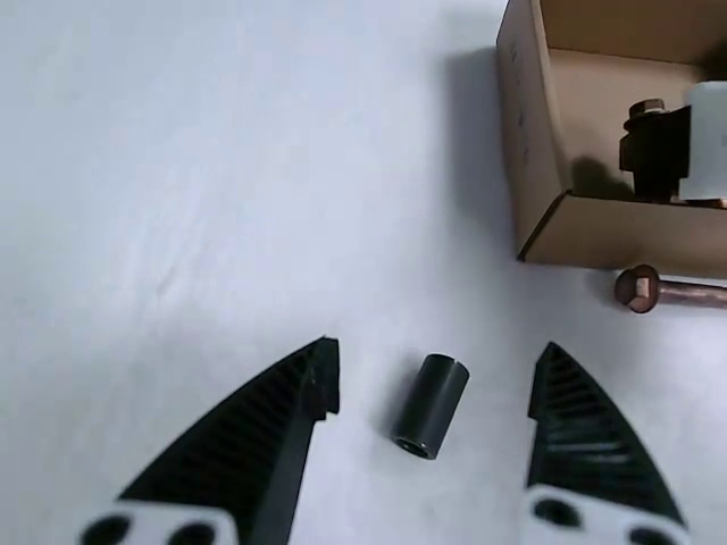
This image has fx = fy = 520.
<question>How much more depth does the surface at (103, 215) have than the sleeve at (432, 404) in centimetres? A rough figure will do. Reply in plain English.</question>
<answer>Relative to the camera, the surface at (103, 215) is deeper than the sleeve at (432, 404) by 4 centimeters.</answer>
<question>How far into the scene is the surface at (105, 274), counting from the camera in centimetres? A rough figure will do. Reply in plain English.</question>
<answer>The surface at (105, 274) appears at a camera distance of 20 centimeters.</answer>
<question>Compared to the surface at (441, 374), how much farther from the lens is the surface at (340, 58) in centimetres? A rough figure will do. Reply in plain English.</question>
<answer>The difference in camera distance, the surface at (340, 58) minus the surface at (441, 374), is 9 centimeters.</answer>
